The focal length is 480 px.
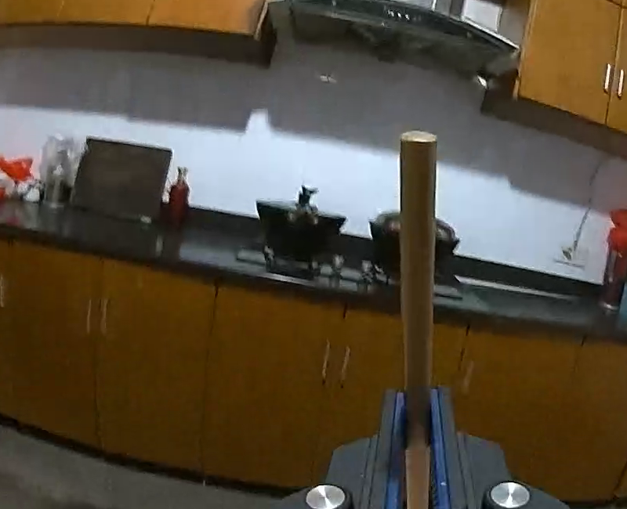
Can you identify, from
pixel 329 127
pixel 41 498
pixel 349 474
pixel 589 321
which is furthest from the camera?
pixel 329 127

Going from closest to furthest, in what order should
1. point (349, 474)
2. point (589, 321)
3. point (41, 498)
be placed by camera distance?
point (349, 474) → point (41, 498) → point (589, 321)

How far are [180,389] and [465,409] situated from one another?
34.90 inches

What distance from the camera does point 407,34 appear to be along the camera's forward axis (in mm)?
1485

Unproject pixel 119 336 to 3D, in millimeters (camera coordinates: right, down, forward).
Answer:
(-606, 238, 1393)

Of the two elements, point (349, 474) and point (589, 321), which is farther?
point (589, 321)

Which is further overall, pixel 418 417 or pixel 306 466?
pixel 306 466

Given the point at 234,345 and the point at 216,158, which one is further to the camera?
the point at 216,158

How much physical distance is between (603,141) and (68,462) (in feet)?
7.788

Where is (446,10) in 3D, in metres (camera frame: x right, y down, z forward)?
(0.427, -0.870, 1.508)

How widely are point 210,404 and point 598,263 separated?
1714 millimetres

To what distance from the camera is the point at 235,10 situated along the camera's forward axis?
1.464 m

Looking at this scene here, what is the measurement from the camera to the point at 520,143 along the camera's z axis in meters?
1.852

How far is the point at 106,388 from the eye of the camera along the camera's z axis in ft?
4.658

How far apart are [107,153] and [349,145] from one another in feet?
3.257

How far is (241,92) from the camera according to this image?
1858mm

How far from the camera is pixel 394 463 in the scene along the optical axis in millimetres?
89

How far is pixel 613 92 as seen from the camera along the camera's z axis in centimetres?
146.2

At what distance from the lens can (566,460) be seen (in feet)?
4.667

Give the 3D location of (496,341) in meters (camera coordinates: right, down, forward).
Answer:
(0.550, 0.265, 1.374)

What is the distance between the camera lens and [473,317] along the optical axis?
1.366m

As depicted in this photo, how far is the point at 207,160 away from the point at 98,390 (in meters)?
0.961

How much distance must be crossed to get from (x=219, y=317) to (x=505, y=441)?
994 mm
